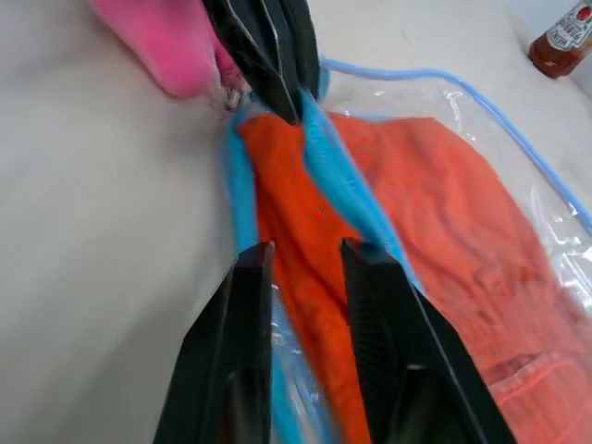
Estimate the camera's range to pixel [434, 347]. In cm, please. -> Roughly 6.1 cm from the viewpoint.
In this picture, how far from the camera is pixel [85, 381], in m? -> 0.118 m or so.
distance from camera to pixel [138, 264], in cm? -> The depth is 14.7 cm.
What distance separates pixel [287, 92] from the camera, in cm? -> Estimated at 11.4 cm.
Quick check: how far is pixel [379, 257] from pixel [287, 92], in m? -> I'd say 0.062 m.
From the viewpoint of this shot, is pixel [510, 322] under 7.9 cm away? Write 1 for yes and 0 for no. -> 0
